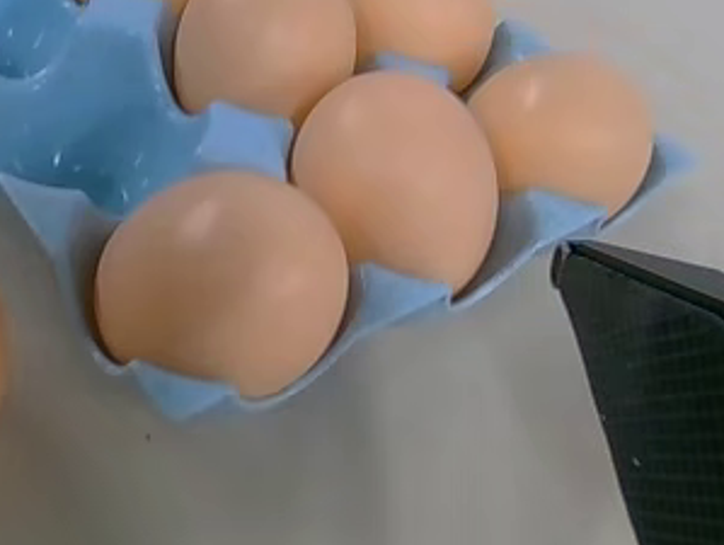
[request] For the log: distance between the point at 441,236 and the point at 681,311 (cm)?
[reply] 10.0 centimeters
[request] Between the point at 529,170 and the point at 688,287, which is further from where the shot was taken?
[reply] the point at 529,170
[request] State how much farther from the camera the point at 466,204 is than the point at 219,224. (in cm)
[reply] 3.5 centimeters
[request] Can you tell how far the point at 681,311 is from the camera (cm)?
[reply] 8.7 centimeters
[request] Guess how far the point at 446,449 is from the lens. (in cm)
[reply] 19.3 centimeters
[request] Straight-line distance, the point at 688,287 to the point at 446,449 (cm)?
[reply] 11.0 centimeters
